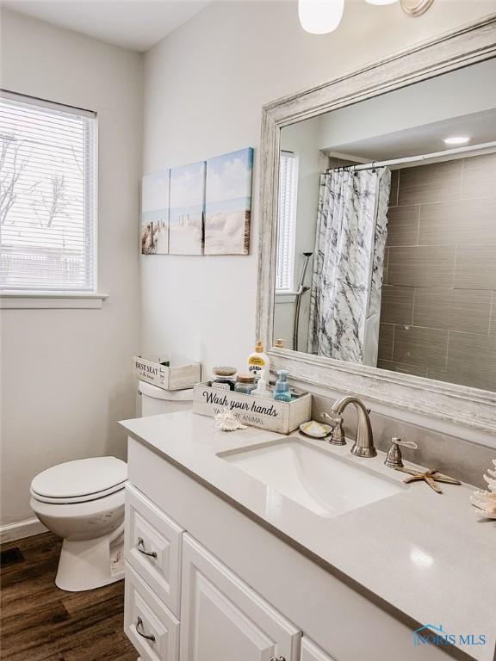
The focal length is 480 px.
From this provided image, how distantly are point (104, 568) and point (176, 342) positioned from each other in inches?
41.5

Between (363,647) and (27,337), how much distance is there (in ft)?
6.88

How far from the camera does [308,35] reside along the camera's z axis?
160 centimetres

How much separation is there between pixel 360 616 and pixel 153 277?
2.07m

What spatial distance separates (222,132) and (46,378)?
1.48m

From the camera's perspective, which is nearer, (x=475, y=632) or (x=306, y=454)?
(x=475, y=632)

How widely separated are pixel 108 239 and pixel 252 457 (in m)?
1.67

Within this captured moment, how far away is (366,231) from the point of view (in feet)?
4.73

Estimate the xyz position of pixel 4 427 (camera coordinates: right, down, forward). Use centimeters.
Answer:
(-119, 47, 236)

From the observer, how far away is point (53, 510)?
1914mm

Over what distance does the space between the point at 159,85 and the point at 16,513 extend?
89.6 inches

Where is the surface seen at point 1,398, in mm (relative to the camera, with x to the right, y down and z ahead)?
(-1192, 327, 2342)

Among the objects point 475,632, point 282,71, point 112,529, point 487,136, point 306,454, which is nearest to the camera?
point 475,632

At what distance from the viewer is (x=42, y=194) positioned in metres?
2.40

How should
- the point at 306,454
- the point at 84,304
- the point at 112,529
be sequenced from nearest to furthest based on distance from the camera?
1. the point at 306,454
2. the point at 112,529
3. the point at 84,304

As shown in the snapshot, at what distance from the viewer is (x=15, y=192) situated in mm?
2316

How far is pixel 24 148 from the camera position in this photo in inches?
91.4

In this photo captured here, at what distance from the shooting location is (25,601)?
1992 mm

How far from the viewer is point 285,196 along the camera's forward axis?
5.63ft

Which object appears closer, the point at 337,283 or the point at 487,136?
the point at 487,136

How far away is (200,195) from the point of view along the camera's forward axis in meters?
2.16

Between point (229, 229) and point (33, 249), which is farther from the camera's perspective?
point (33, 249)

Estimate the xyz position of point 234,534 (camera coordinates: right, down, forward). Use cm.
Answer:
(-3, 46, 109)
